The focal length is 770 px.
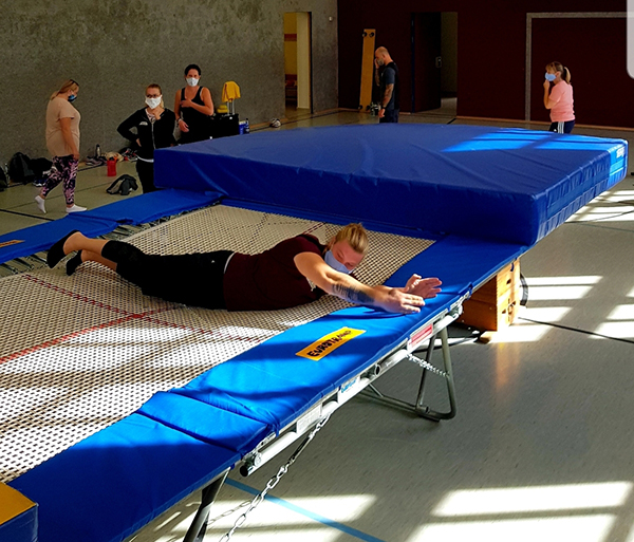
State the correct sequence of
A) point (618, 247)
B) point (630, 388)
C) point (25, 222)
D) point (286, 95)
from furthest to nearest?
point (286, 95), point (25, 222), point (618, 247), point (630, 388)

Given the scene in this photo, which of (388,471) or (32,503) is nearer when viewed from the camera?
(32,503)

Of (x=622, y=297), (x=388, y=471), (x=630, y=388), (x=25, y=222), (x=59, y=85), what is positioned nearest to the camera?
(x=388, y=471)

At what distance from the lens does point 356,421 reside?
404 cm

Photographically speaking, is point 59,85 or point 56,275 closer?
point 56,275

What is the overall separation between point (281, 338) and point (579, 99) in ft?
36.2

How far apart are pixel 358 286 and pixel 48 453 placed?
1.63 meters

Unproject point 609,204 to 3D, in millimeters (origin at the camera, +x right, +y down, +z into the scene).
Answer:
(3045, -694, 7996)

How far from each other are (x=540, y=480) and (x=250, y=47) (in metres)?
11.2

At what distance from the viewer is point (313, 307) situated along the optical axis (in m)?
3.89

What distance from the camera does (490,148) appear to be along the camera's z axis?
5.97 m

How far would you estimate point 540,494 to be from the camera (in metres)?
3.38

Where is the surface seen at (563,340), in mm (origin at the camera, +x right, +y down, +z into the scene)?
(1566, 443, 4871)

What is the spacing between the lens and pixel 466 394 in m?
4.29

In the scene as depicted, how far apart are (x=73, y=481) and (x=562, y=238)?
5493 millimetres

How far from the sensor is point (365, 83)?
15250 millimetres

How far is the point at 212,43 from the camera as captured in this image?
41.3 feet

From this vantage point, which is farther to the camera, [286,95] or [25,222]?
[286,95]

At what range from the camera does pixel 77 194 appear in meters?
8.92

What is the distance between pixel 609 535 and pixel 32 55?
9299mm

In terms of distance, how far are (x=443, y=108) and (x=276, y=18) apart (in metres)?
4.02

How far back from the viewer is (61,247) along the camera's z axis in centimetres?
447

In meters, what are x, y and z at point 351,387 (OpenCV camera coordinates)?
(0.14, 0.47, 3.13)
